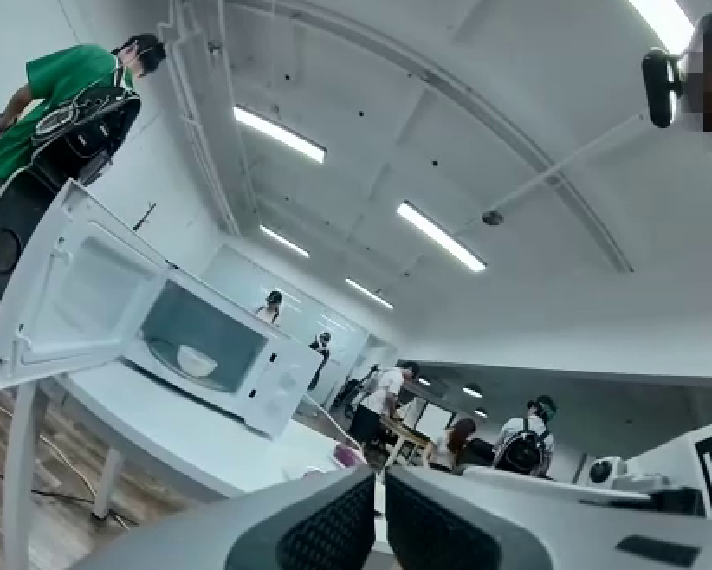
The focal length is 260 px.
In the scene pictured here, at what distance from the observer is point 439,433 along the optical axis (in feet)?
8.263

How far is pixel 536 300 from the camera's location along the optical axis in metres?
3.197

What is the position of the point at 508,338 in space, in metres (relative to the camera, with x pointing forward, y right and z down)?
(3.320, 2.187, 0.713)

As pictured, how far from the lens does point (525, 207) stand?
267.5 cm

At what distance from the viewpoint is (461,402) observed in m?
4.758

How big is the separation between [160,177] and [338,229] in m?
3.390

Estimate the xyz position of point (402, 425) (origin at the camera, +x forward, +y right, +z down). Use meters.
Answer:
(2.737, 0.544, 1.645)

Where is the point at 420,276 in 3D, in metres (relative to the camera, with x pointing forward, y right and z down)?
(5.210, 1.288, -0.195)

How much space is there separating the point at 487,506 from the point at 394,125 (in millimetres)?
3487

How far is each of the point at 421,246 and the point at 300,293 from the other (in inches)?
109.17

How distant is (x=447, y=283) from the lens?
491.5 centimetres

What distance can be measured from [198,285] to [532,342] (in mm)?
3633

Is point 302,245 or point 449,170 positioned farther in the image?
point 302,245

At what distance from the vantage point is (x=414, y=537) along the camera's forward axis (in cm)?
6.5

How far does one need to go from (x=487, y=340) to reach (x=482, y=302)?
797 millimetres

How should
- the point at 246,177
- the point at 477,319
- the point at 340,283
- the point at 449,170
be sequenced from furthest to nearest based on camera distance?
1. the point at 340,283
2. the point at 246,177
3. the point at 477,319
4. the point at 449,170

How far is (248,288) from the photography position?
221.77 inches

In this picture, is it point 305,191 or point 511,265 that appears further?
point 305,191

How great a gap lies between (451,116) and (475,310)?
3058 millimetres

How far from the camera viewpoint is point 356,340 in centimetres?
537.5

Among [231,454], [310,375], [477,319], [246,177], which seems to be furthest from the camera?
[246,177]

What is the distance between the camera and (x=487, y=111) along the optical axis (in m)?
1.934
